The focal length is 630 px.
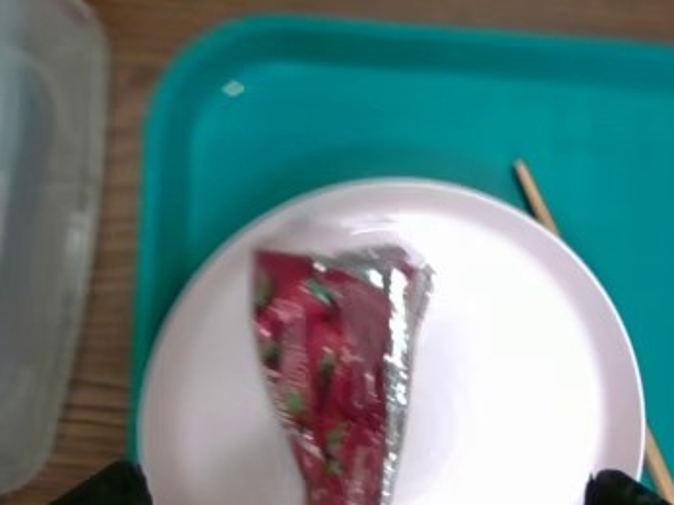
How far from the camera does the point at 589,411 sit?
0.795 ft

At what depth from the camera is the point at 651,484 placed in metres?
0.253

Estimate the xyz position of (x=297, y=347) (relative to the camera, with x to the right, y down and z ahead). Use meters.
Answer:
(-0.014, 0.035, 0.230)

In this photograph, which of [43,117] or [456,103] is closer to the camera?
[43,117]

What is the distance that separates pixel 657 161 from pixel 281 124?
15.6 centimetres

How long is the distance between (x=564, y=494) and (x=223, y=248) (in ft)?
0.541

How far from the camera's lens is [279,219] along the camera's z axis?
0.745 ft

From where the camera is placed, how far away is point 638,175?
0.256 meters

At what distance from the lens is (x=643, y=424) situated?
0.230 metres

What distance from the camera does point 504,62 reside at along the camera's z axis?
24.9cm

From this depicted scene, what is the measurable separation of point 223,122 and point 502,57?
11.2 cm

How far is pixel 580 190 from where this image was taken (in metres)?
0.255

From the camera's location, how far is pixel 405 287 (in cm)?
23.5

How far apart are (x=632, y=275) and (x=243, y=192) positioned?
0.537 feet

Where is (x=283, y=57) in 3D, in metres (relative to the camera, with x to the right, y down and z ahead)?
(-0.020, -0.076, 0.248)

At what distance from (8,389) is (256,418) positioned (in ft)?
0.295

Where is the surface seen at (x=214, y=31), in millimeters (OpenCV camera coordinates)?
(-45, -81, 236)

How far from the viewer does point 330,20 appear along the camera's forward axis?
0.238 meters

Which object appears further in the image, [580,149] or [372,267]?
[580,149]
